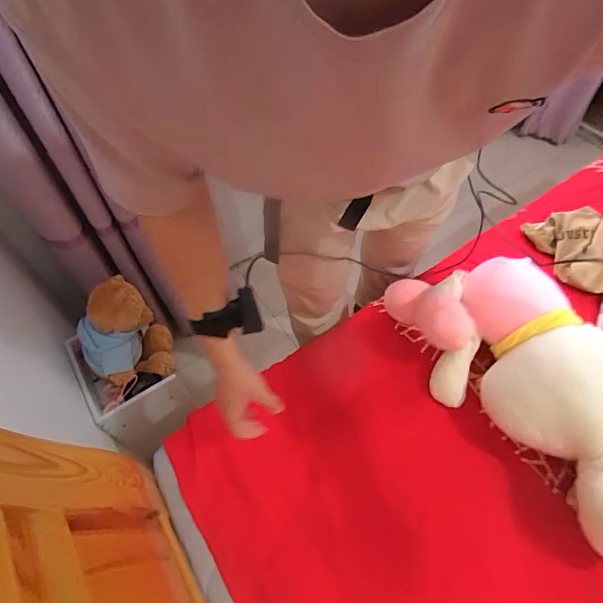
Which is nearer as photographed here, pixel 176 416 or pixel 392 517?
pixel 392 517

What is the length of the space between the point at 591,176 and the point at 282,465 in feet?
4.366

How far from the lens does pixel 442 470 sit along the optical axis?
755 mm

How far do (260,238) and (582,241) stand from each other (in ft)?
2.767

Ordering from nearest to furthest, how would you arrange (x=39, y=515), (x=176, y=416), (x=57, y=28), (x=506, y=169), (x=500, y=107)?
(x=57, y=28) < (x=500, y=107) < (x=39, y=515) < (x=176, y=416) < (x=506, y=169)

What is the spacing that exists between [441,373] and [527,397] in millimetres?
166

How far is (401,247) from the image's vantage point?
98.3 centimetres

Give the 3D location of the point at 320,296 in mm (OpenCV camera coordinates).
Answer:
(44, -11, 875)

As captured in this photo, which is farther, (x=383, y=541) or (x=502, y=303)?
(x=502, y=303)

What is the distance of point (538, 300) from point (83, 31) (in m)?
0.845

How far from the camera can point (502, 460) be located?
775 millimetres

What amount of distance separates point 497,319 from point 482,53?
681mm

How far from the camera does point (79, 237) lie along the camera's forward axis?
100.0 centimetres

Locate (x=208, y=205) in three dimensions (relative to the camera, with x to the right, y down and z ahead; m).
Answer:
(-0.126, -0.130, 0.528)

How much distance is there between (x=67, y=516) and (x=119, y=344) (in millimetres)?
560

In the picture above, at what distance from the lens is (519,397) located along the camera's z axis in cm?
69.5

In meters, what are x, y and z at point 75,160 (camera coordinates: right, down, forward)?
(-0.484, -0.304, 0.834)

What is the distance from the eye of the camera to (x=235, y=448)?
74.2 centimetres

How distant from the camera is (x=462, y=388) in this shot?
0.792 meters

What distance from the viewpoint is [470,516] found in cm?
71.0

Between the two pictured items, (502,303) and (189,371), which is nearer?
(502,303)

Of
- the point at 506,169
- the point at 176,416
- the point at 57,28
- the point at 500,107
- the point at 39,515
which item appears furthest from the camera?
the point at 506,169

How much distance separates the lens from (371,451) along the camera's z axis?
2.541 feet
